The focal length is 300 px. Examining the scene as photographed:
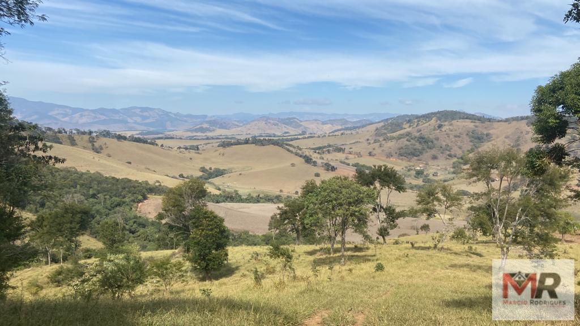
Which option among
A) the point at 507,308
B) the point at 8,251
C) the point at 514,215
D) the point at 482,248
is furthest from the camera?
the point at 482,248

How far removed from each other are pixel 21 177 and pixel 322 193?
20964mm

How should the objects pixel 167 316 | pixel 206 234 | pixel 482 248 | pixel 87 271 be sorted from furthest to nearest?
1. pixel 482 248
2. pixel 206 234
3. pixel 87 271
4. pixel 167 316

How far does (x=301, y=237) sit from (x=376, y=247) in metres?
24.2

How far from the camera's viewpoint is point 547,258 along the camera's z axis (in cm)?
2298

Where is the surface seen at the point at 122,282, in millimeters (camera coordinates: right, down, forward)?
(-8886, 6338, 15719)

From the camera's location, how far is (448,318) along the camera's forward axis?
8500mm

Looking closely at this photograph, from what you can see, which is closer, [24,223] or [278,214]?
[24,223]

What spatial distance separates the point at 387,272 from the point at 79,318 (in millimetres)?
21864

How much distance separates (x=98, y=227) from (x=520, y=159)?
58707 mm

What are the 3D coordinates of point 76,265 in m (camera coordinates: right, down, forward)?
(-21.59, 10.38, 30.00)

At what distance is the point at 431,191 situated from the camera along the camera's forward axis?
3481 centimetres

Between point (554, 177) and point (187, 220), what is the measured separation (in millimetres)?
48457

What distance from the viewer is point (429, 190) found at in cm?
3488

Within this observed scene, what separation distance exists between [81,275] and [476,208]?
30530 mm

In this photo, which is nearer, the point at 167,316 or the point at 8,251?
the point at 167,316

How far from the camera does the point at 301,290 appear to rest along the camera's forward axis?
48.6 feet

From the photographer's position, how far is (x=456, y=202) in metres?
33.5

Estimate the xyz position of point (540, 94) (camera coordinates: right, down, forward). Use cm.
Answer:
(915, -252, 1087)

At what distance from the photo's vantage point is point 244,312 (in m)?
7.91

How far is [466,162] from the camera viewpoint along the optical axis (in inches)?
901

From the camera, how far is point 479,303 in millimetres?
11656

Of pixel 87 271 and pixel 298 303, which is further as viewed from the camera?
pixel 87 271
